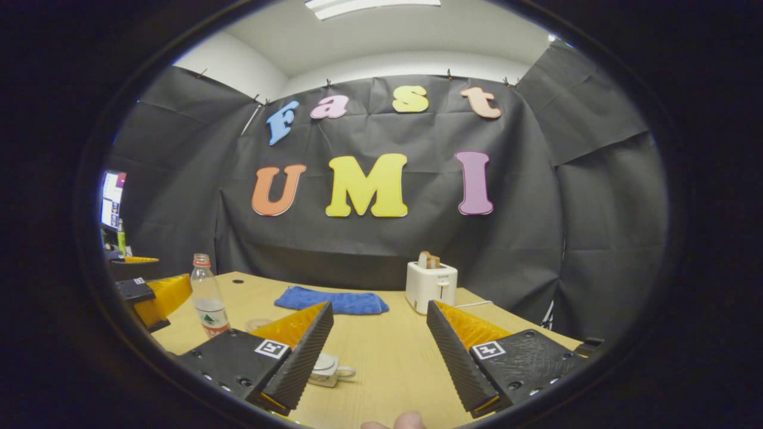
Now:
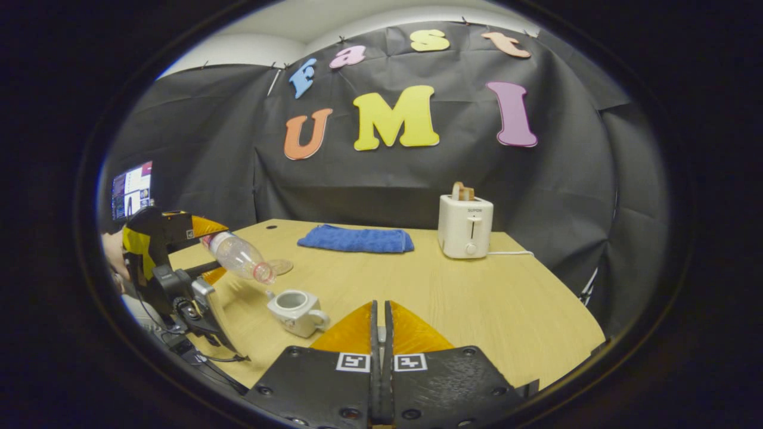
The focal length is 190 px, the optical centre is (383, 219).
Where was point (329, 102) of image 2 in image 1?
[304, 157]
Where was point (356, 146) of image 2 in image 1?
[328, 212]
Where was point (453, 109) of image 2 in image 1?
[422, 180]
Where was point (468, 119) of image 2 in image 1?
[434, 191]
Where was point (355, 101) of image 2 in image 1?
[331, 163]
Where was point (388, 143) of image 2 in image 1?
[360, 212]
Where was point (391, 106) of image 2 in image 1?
[365, 173]
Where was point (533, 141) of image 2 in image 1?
[489, 208]
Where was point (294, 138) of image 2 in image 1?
[263, 191]
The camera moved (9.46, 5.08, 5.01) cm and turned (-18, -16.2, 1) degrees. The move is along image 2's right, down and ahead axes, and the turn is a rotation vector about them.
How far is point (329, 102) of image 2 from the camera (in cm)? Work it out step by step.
Match in image 1: (304, 157)
Lens distortion: too large to triangulate
Estimated depth ≈ 77.2 cm
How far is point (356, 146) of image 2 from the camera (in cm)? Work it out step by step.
Match in image 1: (328, 212)
Lens distortion: too large to triangulate
Estimated depth ≈ 74.7 cm
